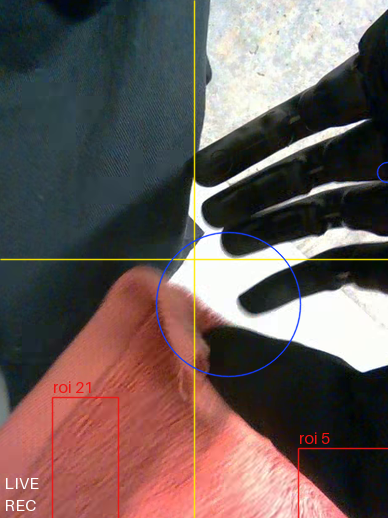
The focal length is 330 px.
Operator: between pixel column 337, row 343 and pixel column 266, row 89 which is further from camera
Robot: Given pixel column 337, row 343 and pixel column 266, row 89, the farther one from the lens is pixel column 266, row 89.
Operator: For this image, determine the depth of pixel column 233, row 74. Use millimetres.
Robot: The estimated depth of pixel column 233, row 74 from the camera is 488 millimeters.
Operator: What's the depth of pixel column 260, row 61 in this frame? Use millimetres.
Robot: Pixel column 260, row 61 has a depth from the camera of 474 millimeters.
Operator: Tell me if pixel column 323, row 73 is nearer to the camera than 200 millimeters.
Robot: no
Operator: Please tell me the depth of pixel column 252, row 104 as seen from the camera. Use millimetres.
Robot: In camera coordinates, pixel column 252, row 104 has a depth of 500 millimeters.
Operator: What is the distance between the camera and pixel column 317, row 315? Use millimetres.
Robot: Pixel column 317, row 315 appears at a camera distance of 414 millimeters.
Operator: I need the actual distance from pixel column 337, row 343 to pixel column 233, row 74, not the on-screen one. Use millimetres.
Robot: Measured point to point, pixel column 337, row 343 and pixel column 233, row 74 are 403 millimeters apart.
